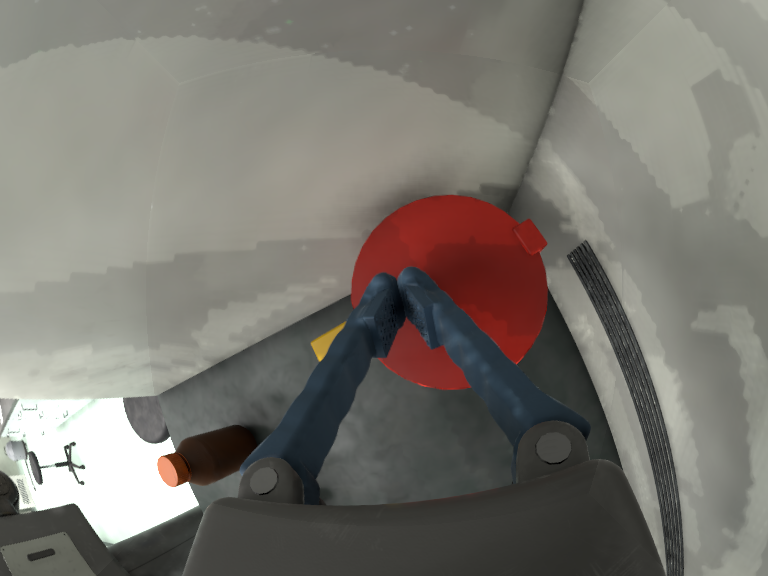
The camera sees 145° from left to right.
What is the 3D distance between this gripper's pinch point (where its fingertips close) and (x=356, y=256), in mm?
147

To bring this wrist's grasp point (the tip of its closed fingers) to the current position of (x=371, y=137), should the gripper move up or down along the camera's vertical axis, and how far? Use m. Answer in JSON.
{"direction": "up", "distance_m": 0.091}

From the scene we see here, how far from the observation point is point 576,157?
19.7 cm

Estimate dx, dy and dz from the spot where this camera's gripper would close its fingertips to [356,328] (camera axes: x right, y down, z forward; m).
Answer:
(-0.023, 0.015, -0.041)

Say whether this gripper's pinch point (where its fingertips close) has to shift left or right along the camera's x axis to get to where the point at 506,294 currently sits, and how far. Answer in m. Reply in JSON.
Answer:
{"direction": "right", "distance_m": 0.072}

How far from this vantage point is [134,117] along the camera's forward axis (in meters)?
0.079

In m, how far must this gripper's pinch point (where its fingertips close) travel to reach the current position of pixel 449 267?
0.048

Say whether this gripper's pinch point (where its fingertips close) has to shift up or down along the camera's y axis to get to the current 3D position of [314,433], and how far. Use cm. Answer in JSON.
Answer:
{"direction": "down", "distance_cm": 4.6}

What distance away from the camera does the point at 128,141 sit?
0.281 ft

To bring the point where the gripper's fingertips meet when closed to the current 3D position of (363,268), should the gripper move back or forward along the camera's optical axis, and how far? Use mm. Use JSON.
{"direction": "forward", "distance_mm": 39}

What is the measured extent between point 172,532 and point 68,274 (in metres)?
0.674

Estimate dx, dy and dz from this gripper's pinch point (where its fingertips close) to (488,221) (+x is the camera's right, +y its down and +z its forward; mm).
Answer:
(65, -51, 29)

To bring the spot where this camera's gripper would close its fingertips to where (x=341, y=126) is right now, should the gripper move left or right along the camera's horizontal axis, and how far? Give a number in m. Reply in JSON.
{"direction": "left", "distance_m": 0.033}

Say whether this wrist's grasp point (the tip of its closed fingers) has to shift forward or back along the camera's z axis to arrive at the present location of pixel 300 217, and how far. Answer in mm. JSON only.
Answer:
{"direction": "forward", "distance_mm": 30}

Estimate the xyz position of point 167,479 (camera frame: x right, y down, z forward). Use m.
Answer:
(-0.265, 0.235, 0.251)

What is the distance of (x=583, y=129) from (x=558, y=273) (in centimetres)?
19.8

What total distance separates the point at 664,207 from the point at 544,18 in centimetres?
13.7

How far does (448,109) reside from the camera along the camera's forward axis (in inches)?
6.43

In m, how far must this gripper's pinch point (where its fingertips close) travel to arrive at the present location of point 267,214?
0.101

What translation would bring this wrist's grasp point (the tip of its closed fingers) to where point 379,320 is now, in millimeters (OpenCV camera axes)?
(-12, 12, -35)
